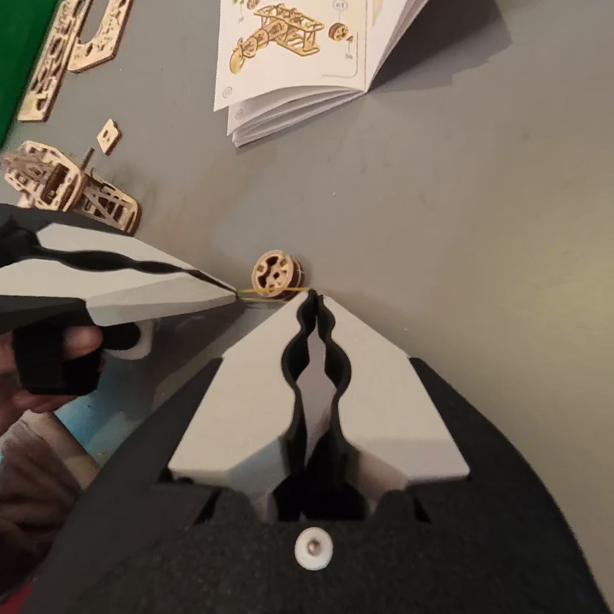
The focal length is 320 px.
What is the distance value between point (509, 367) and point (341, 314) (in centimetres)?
6.4

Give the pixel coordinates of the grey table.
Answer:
(514,279)

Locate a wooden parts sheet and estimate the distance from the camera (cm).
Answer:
(78, 44), 39.8 cm

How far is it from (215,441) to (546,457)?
0.107 metres

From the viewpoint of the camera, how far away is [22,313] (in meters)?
0.131

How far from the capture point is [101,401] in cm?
23.0

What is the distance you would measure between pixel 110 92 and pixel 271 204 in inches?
10.72

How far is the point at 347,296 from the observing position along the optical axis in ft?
0.498

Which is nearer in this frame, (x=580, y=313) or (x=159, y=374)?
(x=580, y=313)

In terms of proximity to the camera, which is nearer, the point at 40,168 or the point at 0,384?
the point at 0,384

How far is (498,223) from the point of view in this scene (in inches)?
4.95

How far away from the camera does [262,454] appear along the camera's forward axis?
6.6cm

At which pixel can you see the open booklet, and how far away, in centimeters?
[294, 48], 18.0 centimeters

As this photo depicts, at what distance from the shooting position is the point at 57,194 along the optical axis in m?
0.257

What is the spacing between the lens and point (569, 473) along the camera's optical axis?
0.095 meters

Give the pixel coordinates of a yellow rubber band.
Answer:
(269, 294)

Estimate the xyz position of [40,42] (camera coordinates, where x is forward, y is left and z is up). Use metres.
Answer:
(0.489, 0.368, 0.364)

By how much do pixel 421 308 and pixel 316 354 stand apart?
53mm

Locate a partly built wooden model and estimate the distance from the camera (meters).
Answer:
[73,188], 0.232 meters

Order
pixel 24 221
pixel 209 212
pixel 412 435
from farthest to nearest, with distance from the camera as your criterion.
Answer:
pixel 209 212 > pixel 24 221 > pixel 412 435

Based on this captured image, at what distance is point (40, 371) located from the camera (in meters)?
0.152

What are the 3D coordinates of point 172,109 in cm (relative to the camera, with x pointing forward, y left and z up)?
(27.3, 10.7, 15.6)
